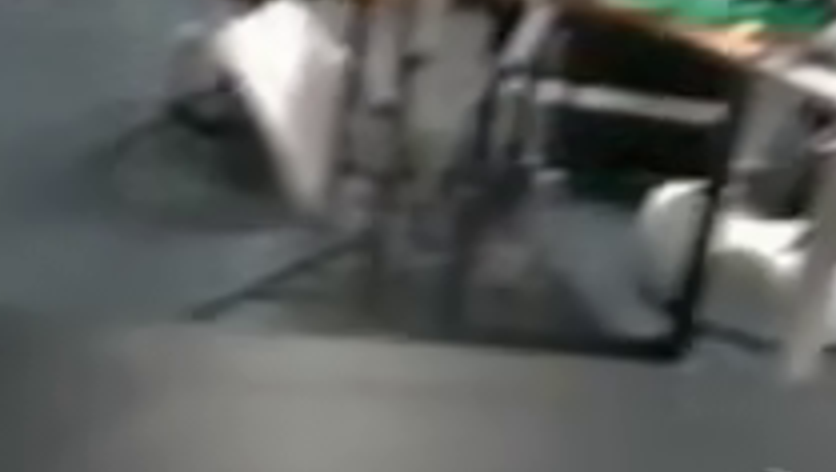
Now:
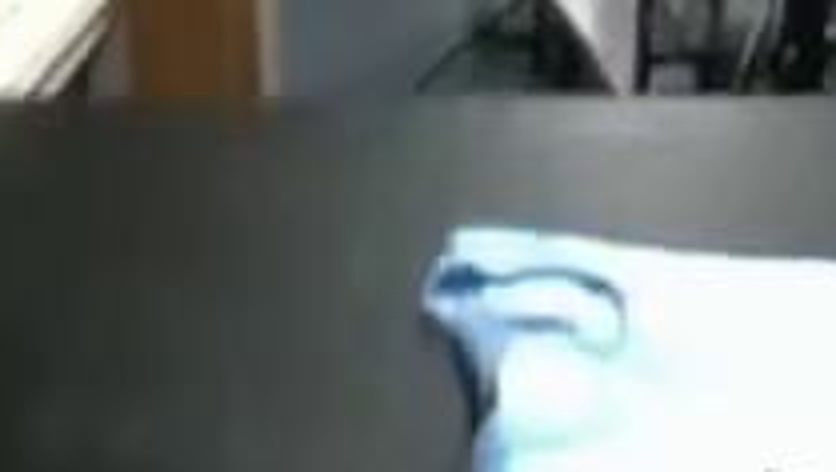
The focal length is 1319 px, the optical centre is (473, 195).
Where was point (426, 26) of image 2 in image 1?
[116, 96]
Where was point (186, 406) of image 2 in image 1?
out of view
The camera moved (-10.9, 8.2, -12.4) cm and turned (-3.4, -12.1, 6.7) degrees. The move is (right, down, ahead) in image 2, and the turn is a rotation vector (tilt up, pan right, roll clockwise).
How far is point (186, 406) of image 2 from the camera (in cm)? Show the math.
Match in image 1: out of view, so can't triangulate
Estimated depth: about 41.6 cm
